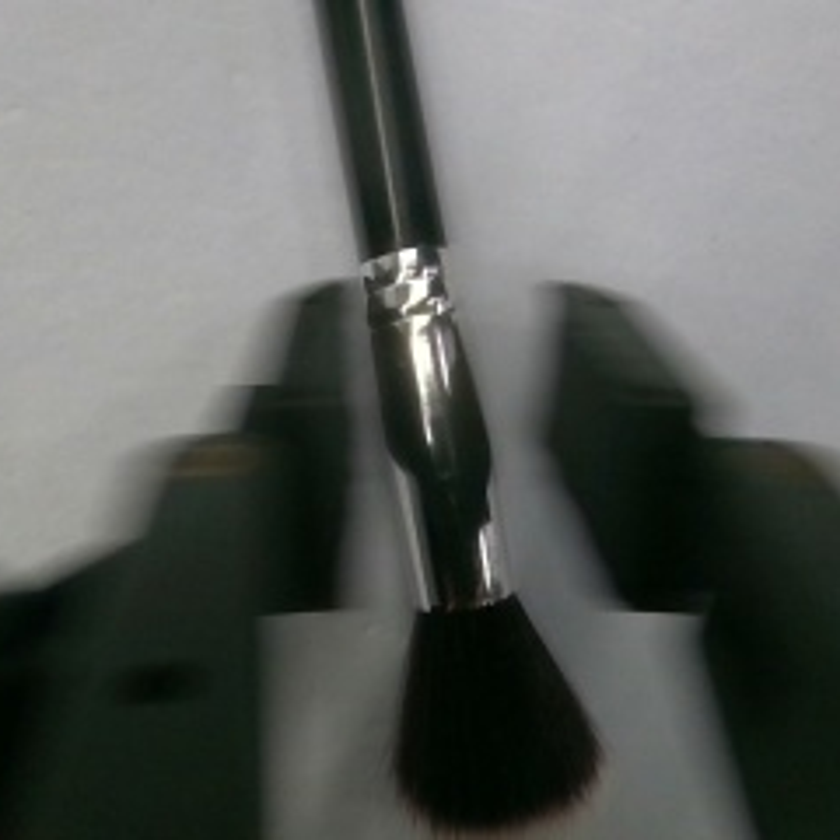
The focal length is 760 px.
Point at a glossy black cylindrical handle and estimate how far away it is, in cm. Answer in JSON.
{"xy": [379, 127], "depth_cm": 9.8}
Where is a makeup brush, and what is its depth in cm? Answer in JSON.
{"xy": [498, 747], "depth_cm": 8.7}
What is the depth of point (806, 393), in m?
0.110
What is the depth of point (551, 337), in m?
0.103
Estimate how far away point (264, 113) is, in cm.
10.6
